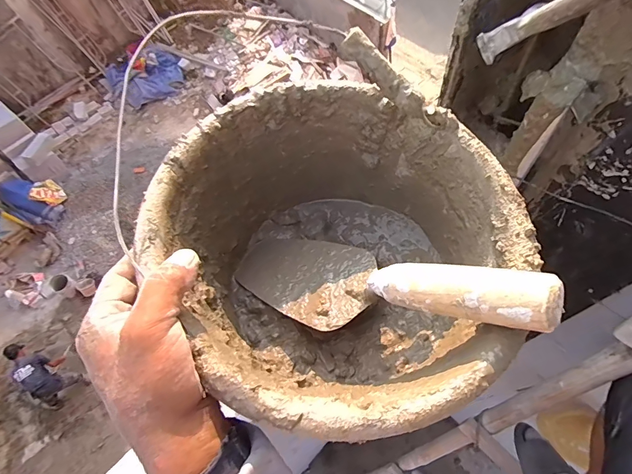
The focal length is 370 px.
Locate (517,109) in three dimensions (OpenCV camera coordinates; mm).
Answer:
(282, -178, 513)

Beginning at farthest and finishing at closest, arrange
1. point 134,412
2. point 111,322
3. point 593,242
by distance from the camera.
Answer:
1. point 593,242
2. point 111,322
3. point 134,412

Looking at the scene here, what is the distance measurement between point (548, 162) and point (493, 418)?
0.533 metres

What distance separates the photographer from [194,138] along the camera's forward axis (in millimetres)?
312

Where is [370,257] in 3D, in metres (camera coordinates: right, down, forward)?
(0.052, 0.020, 0.348)

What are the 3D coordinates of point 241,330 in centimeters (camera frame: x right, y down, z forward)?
(-6.9, 8.8, 34.7)

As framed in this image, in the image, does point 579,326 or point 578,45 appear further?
point 579,326

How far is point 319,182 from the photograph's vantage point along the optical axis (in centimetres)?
41.8

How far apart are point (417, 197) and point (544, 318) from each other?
0.194m

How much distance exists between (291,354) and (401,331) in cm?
10.3

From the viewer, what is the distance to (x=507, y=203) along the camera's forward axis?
269mm

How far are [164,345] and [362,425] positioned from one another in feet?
0.388

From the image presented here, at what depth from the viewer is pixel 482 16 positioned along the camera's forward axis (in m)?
0.418

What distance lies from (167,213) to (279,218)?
0.149m

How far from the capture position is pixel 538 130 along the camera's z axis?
0.428m

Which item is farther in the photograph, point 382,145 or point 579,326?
point 579,326

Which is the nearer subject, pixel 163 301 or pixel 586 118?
pixel 163 301

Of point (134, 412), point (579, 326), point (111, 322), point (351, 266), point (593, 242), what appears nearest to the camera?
point (134, 412)

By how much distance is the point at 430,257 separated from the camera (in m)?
0.371

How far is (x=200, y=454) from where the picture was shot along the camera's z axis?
20.3 centimetres

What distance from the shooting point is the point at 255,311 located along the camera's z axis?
361 mm

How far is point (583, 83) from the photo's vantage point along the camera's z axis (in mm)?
378

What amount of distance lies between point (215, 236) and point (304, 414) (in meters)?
0.201
